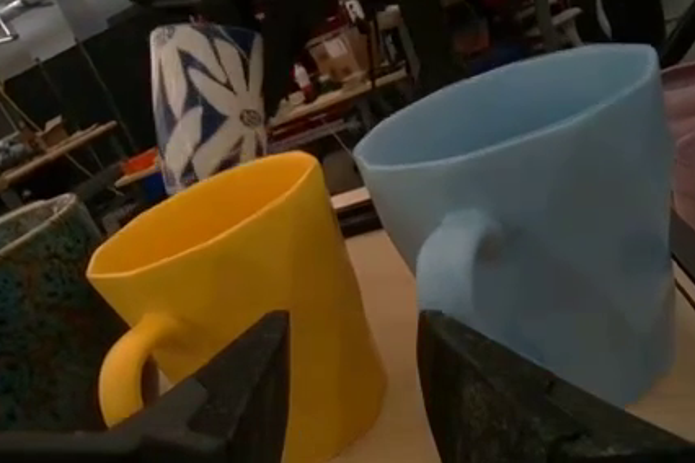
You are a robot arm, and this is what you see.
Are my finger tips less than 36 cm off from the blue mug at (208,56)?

yes

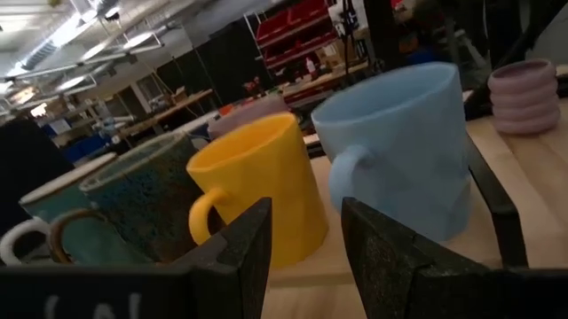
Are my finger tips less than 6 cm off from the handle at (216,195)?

no

